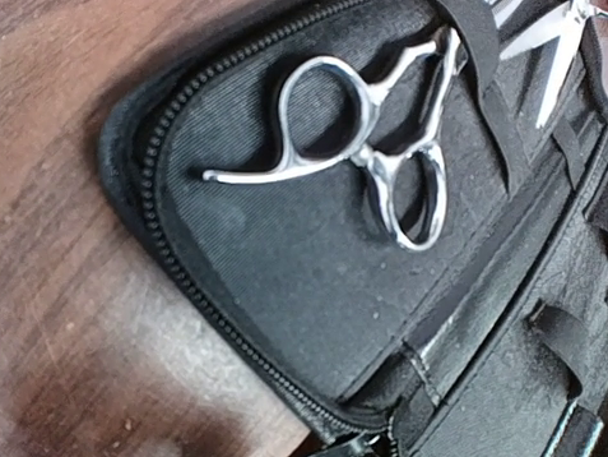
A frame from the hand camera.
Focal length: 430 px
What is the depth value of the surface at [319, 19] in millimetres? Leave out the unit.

87

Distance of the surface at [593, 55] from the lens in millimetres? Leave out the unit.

174

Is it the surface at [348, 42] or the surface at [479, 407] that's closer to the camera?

surface at [348, 42]

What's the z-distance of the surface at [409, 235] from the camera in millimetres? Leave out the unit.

112

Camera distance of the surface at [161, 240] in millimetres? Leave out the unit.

74

